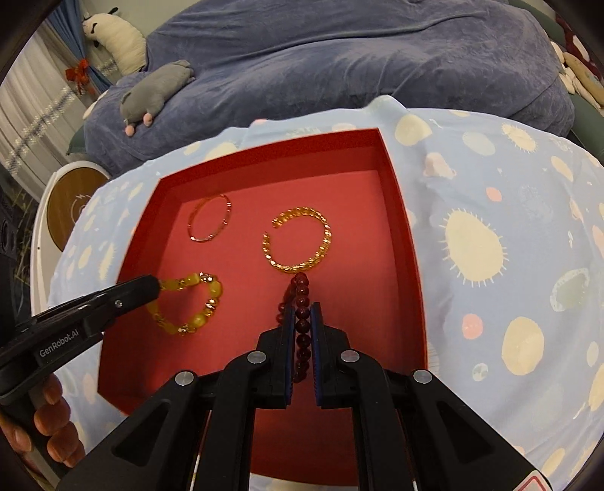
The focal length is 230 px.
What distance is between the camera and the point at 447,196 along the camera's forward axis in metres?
0.165

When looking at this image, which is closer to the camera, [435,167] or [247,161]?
[435,167]

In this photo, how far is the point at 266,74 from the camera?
583mm

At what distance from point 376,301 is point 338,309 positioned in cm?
2.6

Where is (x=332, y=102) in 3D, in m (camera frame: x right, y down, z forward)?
(0.089, -0.456, 0.595)

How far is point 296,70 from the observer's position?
555 millimetres

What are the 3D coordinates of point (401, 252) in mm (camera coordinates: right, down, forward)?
(62, -1, 139)

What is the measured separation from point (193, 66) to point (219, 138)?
1.061 meters

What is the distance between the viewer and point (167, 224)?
0.780ft

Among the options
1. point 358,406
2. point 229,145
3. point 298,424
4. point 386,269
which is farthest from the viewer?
point 229,145

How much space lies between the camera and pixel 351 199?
19.8 centimetres

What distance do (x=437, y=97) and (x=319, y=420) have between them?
802mm

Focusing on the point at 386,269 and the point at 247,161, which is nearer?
the point at 386,269

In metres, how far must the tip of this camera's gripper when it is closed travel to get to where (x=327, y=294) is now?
0.040

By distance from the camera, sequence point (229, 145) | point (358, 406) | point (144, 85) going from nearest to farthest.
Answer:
point (358, 406) → point (229, 145) → point (144, 85)

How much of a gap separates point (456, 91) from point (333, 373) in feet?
2.645

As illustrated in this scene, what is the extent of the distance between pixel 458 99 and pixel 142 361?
3.009 feet

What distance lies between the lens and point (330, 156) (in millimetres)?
199

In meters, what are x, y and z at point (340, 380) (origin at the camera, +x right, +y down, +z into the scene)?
(0.012, 0.041, 0.068)

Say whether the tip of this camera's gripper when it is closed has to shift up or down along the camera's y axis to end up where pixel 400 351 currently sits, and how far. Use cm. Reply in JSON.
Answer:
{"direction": "down", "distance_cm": 2.6}

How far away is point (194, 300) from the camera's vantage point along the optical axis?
0.191 m

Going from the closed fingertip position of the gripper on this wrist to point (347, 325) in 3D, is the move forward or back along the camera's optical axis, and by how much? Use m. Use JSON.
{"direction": "forward", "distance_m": 0.022}

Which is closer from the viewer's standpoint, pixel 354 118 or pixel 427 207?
pixel 427 207

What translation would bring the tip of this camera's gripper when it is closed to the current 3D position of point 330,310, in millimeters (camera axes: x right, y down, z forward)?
(18, 3, 30)

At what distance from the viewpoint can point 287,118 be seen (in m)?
0.656

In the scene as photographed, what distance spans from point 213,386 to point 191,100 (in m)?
0.943

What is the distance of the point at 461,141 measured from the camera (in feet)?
0.673
